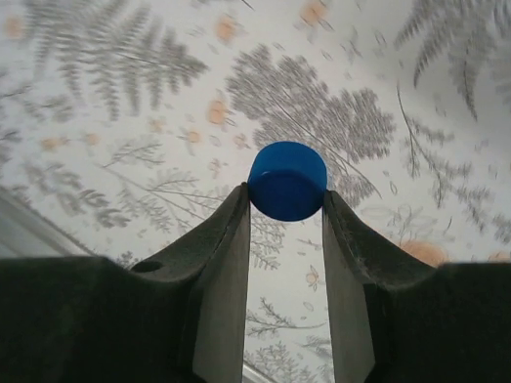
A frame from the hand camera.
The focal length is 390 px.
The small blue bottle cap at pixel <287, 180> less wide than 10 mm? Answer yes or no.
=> no
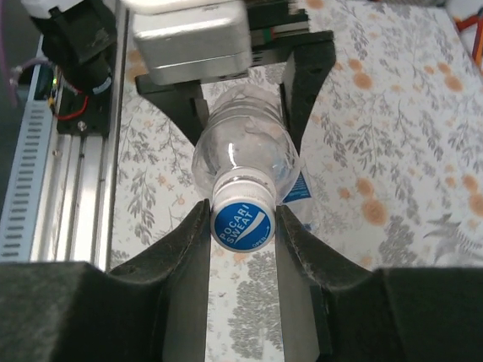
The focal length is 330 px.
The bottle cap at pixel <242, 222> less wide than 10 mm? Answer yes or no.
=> no
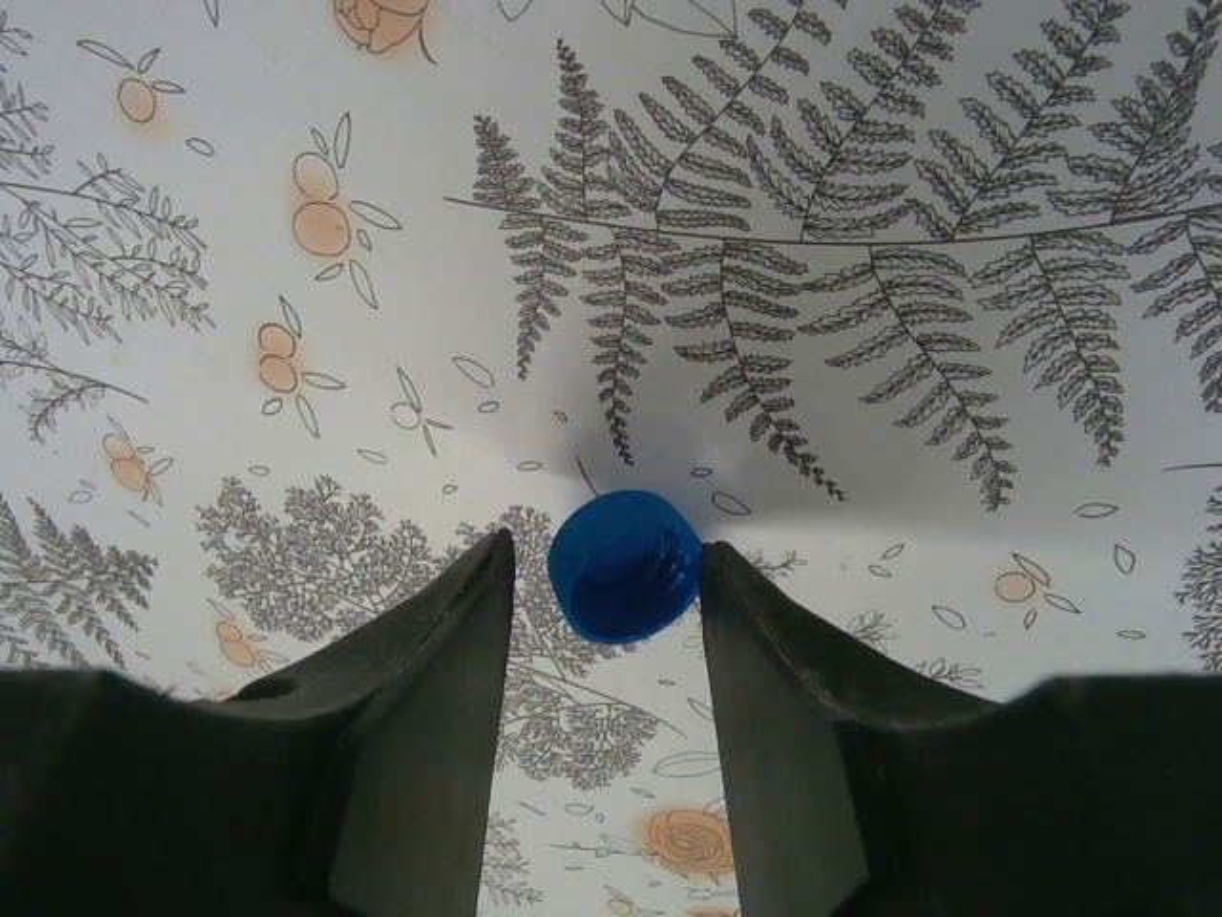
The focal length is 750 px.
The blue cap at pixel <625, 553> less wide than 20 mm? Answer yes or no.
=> no
